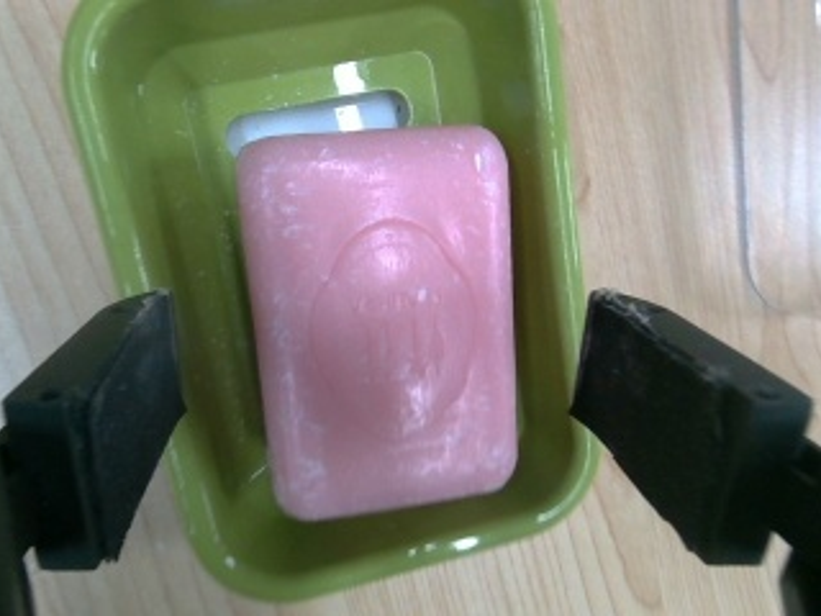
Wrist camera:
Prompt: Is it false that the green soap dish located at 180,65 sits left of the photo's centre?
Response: no

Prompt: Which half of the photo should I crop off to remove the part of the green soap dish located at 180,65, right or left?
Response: left

